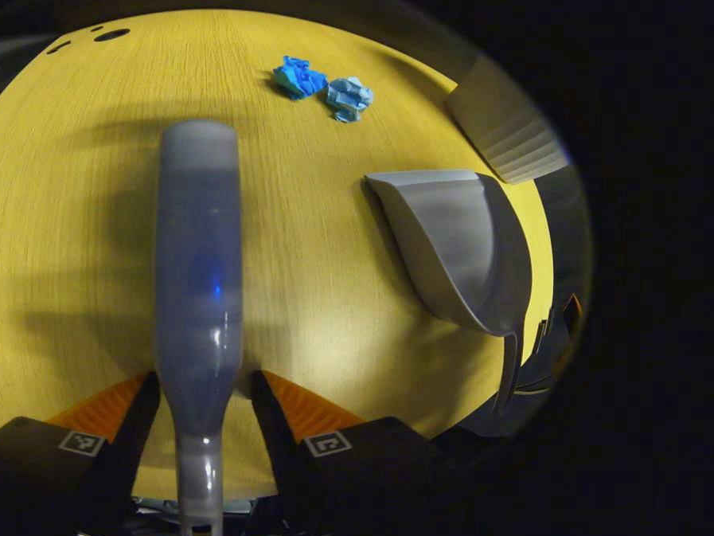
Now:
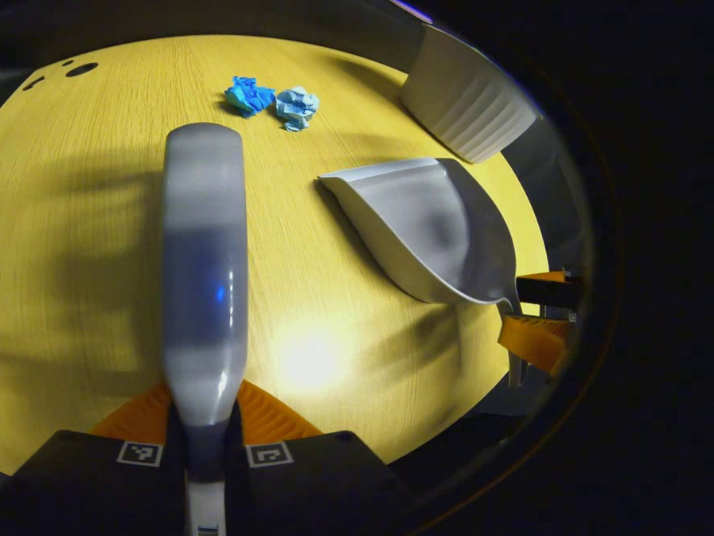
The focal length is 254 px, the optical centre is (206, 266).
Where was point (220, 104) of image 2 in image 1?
[265, 82]
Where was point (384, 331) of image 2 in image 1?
[402, 343]
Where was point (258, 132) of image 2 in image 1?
[305, 118]
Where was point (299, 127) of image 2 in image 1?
[350, 118]
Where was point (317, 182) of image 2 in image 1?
[363, 181]
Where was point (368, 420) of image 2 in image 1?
hidden
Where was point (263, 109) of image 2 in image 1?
[313, 94]
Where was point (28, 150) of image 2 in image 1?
[48, 113]
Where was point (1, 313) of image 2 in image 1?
[7, 290]
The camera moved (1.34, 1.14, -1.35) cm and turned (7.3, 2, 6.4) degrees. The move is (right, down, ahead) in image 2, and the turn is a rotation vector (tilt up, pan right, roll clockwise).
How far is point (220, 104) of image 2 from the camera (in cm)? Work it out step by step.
Match in image 1: (265, 82)
Lens distortion: too large to triangulate
Estimated depth ≈ 19.4 cm
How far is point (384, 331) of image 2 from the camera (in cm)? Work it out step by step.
Match in image 1: (402, 343)
Lens distortion: too large to triangulate
Estimated depth ≈ 14.7 cm
